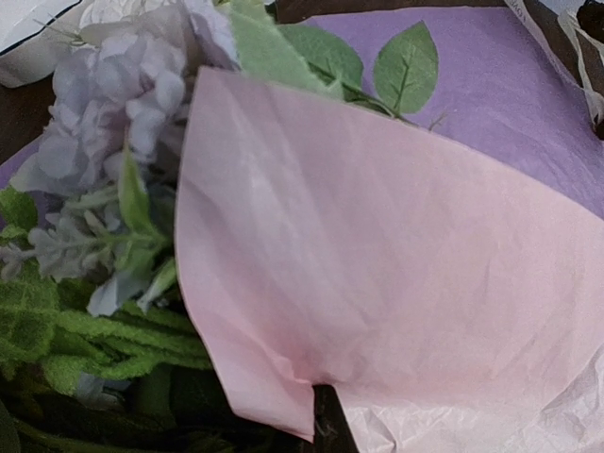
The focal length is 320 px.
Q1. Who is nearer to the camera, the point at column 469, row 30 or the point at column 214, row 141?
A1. point at column 214, row 141

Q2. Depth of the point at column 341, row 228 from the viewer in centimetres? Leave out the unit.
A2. 7.7

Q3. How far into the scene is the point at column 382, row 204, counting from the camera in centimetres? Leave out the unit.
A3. 7.7

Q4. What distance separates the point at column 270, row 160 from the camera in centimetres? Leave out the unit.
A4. 6.8

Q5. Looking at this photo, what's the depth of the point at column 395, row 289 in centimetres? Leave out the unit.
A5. 8.5

